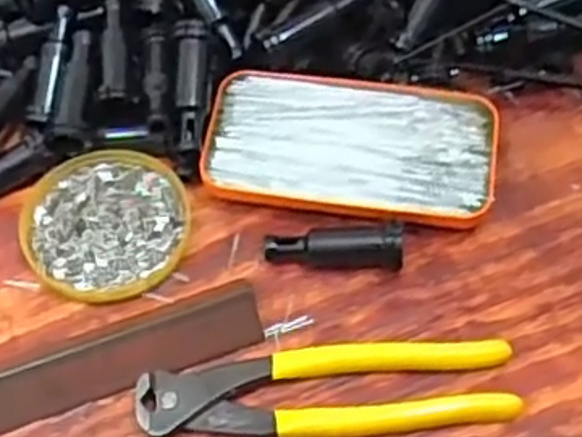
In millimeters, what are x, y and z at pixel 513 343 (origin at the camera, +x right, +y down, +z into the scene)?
(102, 58, 427)

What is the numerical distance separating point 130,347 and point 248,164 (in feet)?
0.378

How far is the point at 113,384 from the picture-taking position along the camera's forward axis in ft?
1.353

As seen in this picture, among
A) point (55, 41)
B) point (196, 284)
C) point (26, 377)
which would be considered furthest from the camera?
point (55, 41)

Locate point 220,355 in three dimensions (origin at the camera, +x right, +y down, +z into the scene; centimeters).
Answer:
(-3.3, 6.3, 42.6)

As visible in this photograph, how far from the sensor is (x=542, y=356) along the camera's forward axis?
1.390 feet

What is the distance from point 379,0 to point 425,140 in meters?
0.084

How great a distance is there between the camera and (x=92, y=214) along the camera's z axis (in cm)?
46.8

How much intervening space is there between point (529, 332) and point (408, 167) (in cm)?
10.0

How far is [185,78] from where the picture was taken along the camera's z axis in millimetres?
469

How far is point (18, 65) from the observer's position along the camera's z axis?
50.5 centimetres

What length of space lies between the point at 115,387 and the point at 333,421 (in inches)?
3.92

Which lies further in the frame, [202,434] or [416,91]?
[416,91]

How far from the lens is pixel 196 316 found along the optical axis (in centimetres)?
42.5

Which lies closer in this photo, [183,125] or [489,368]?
[489,368]

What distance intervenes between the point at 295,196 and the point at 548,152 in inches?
5.39

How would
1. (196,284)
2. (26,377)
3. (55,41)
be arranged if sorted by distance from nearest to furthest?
1. (26,377)
2. (196,284)
3. (55,41)

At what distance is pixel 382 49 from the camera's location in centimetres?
50.2

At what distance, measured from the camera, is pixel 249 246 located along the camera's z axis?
0.460 meters

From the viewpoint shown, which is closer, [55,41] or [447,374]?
[447,374]

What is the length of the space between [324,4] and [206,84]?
3.23 inches

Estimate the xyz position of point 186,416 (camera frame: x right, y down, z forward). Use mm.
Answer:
(-45, 86, 397)

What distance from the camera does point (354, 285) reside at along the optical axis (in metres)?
0.448
